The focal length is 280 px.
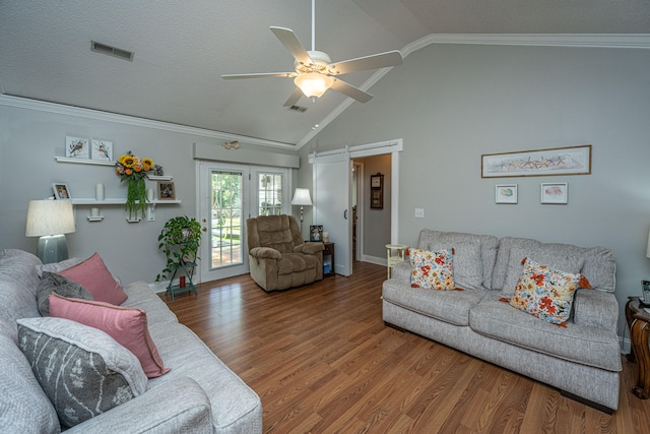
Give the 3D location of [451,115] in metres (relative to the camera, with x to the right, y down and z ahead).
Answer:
(1.58, -1.27, 3.45)

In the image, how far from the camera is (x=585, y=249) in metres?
2.38

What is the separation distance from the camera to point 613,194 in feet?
8.14

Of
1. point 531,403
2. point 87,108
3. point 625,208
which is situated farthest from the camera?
point 87,108

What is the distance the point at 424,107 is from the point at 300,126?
2.21m

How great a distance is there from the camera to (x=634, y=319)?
1.92 metres

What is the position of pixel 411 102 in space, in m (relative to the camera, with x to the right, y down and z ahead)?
(1.20, -1.58, 3.81)

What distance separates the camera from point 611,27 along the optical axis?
7.55 ft

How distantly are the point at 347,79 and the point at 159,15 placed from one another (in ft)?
7.89

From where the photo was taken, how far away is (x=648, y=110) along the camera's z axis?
7.65 ft

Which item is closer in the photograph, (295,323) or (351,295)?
(295,323)

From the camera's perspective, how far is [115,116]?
352cm

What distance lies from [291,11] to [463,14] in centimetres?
170

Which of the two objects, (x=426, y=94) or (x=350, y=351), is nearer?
(x=350, y=351)

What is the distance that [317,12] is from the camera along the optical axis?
2809 millimetres

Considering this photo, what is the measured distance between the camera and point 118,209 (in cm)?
364

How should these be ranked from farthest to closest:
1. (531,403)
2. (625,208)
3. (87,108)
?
(87,108) → (625,208) → (531,403)

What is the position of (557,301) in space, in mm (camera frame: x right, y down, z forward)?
(1726, 627, 2057)

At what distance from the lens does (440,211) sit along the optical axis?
3598 mm

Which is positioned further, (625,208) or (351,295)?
(351,295)

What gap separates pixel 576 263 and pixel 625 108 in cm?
145

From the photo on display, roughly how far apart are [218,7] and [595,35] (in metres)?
3.39

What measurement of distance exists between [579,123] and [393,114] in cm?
209
